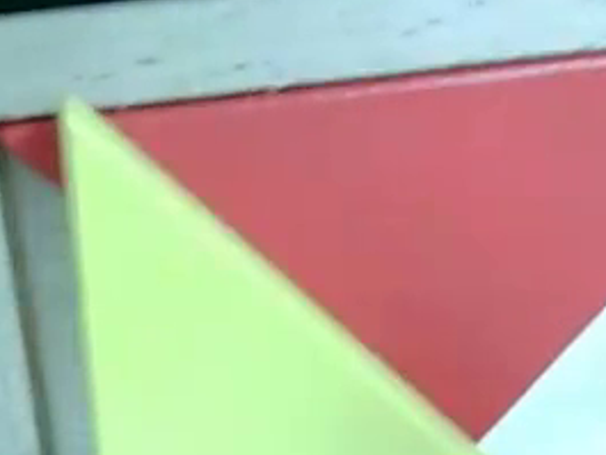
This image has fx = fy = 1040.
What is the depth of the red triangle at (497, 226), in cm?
14.1
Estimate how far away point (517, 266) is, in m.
0.13
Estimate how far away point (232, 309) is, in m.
0.12
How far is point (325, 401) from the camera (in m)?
0.13
